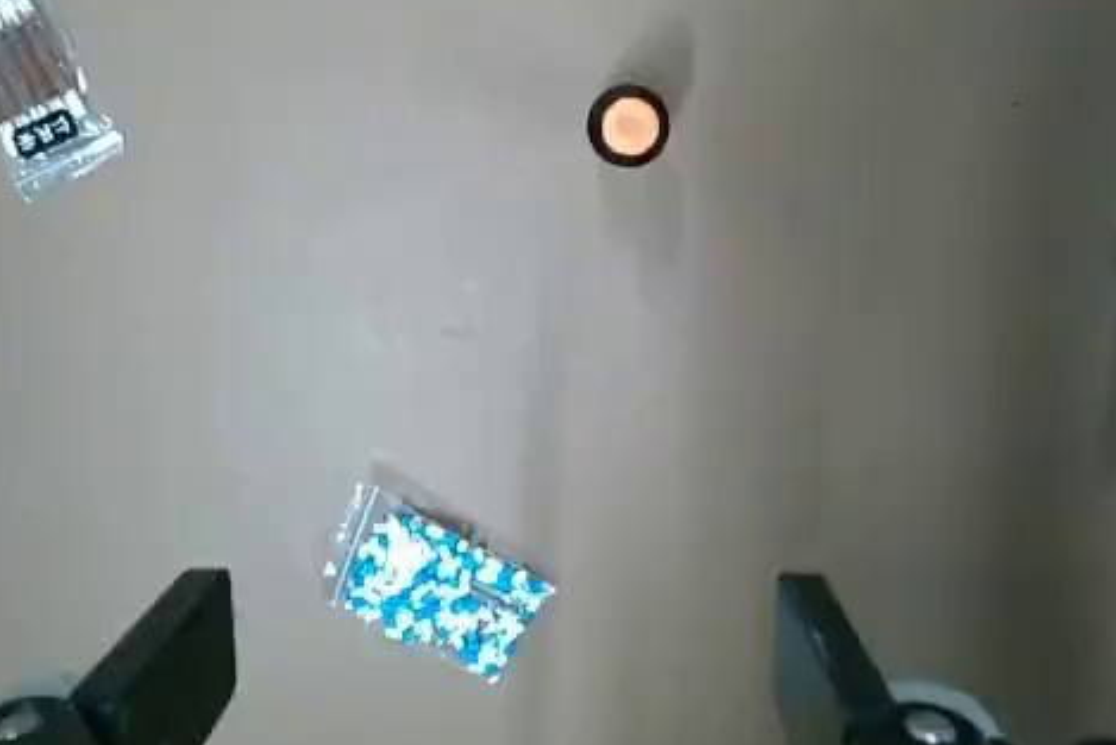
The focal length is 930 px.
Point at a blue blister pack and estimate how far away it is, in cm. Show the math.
Position in the image: (439, 579)
Endpoints: (341, 524), (522, 634)
Span in the image = √((522 - 341)² + (634 - 524)²) = 212 px
Actual span ≈ 14.2 cm
Depth = focal length × actual span / span in the image = 930 × 14.2 / 212 = 62.3 cm
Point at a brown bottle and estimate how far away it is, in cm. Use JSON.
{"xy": [627, 127], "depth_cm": 47.4}
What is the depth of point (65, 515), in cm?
62.0
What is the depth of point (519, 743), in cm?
63.8
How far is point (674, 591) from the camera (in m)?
0.615
